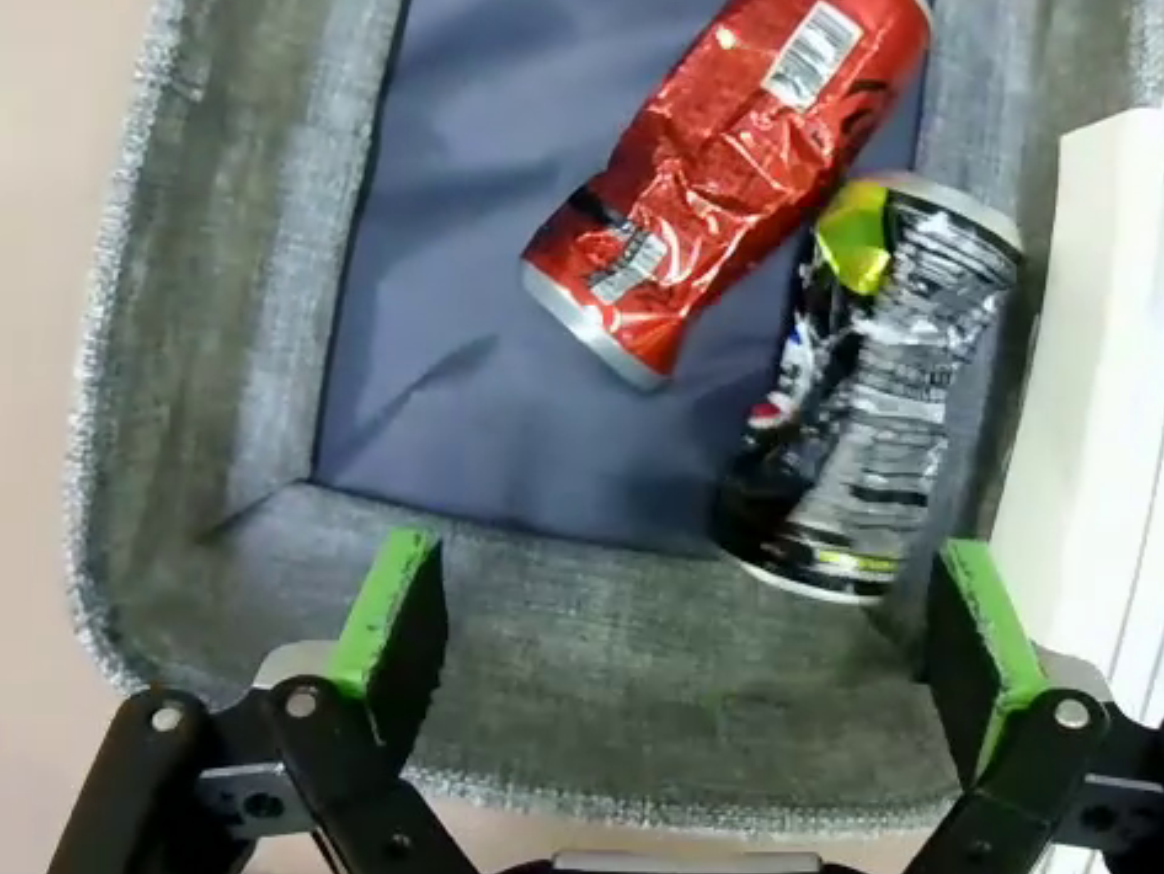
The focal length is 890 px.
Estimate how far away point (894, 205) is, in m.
0.211
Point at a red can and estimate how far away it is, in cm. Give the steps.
Location: (732, 114)
Edge pixels: (658, 88), (812, 214)
Apparent span = √((812 − 658)² + (214 − 88)²) = 199 px
Actual span ≈ 5.1 cm
Depth = focal length × actual span / apparent span = 890 × 5.1 / 199 = 22.8 cm
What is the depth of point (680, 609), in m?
0.247
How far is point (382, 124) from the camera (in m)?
0.259
